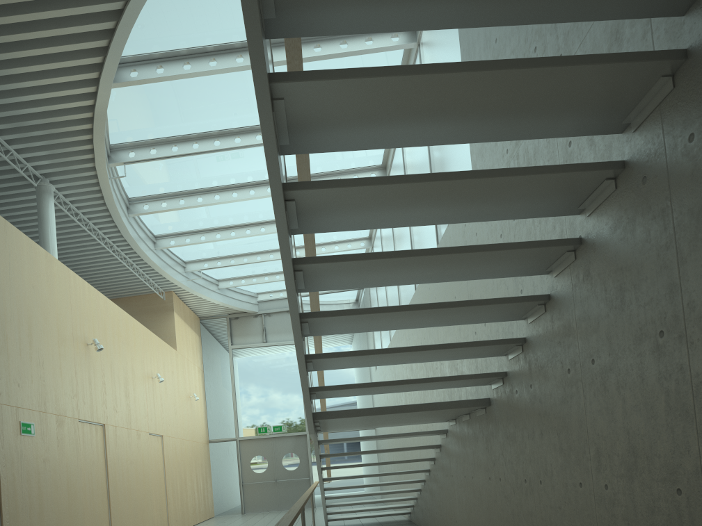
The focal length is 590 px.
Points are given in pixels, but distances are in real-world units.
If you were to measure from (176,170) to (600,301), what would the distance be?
822 cm

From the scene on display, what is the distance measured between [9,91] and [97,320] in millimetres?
3315

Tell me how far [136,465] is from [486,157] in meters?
7.79

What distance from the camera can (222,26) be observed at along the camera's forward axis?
24.1 ft

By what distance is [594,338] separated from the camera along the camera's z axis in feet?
10.0

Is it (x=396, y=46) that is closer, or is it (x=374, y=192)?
(x=374, y=192)

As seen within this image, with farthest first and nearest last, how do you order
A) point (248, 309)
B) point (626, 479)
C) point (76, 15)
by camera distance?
point (248, 309)
point (76, 15)
point (626, 479)

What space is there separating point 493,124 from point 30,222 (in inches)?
352

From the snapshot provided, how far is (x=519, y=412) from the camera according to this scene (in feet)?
13.7

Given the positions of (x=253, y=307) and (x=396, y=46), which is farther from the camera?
(x=253, y=307)

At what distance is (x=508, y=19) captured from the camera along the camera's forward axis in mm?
2418

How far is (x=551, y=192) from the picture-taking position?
301cm

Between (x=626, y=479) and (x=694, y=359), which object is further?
(x=626, y=479)

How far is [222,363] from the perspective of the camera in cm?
1670

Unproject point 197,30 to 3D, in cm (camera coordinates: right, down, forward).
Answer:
(-164, -238, 733)

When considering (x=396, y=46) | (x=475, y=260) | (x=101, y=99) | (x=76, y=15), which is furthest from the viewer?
(x=396, y=46)

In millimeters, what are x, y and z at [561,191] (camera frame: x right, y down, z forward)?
(992, -318, 3011)

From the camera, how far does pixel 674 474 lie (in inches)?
90.2

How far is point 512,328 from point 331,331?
1.37m

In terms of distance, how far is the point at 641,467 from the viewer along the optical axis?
2.54m

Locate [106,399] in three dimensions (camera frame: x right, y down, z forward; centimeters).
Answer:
(-373, 201, 879)

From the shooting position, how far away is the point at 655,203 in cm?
258

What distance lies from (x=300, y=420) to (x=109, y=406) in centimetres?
801
